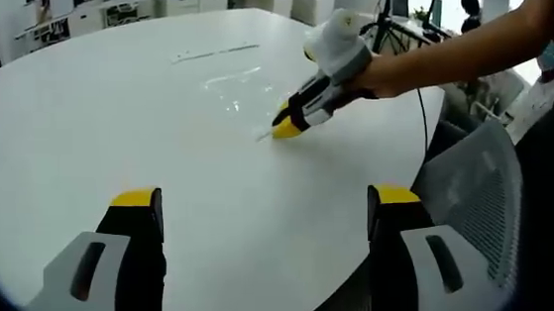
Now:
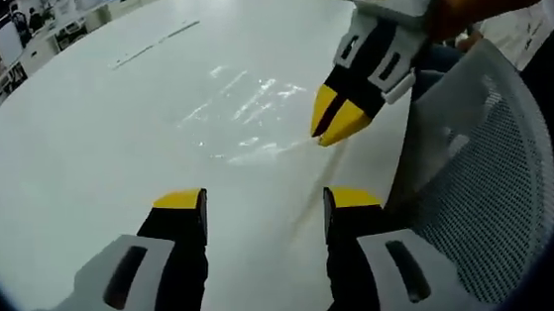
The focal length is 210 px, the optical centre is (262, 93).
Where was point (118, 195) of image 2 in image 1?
[158, 170]
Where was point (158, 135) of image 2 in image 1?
[208, 132]
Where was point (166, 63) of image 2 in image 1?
[223, 74]
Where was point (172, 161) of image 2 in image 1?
[218, 157]
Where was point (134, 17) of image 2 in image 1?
[194, 20]
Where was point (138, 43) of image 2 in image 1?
[198, 46]
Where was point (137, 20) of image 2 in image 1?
[197, 24]
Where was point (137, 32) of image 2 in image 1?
[197, 36]
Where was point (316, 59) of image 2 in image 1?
[354, 108]
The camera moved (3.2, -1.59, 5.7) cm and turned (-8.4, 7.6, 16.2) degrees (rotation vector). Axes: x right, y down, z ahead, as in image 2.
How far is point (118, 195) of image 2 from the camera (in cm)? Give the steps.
In image 1: (158, 170)
Lens distortion: too large to triangulate
Depth by eye ≈ 19.1 cm
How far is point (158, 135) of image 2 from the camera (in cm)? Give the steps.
In image 1: (208, 132)
Lens distortion: too large to triangulate
Depth by eye ≈ 26.6 cm
